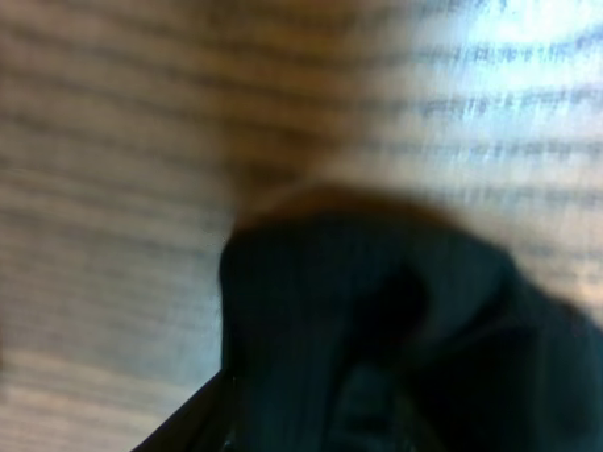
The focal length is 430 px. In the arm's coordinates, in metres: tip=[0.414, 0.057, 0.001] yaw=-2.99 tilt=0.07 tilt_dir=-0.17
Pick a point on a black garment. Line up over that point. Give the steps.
Black garment: pixel (410, 367)
Going straight down, the gripper lands at: (320, 373)
Error right in the picture ≈ 0.021 m
Error up in the picture ≈ 0.005 m
Picture right, in the arm's axes = (cos(yaw), sin(yaw)) = (cos(-2.99), sin(-2.99)) = (-0.989, -0.151)
Picture up, in the arm's axes = (-sin(yaw), cos(yaw)) = (0.151, -0.989)
Move = error right × picture right + error up × picture up = 0.021 × (-0.989, -0.151) + 0.005 × (0.151, -0.989) = (-0.020, -0.008) m
New position = tip + move = (0.414, 0.057) + (-0.020, -0.008) = (0.394, 0.049) m
Distance to move = √((-0.020)² + (-0.008)²) = 0.022 m
Lined up to begin with (within 0.02 m)? 0.022 ≥ 0.02, so no
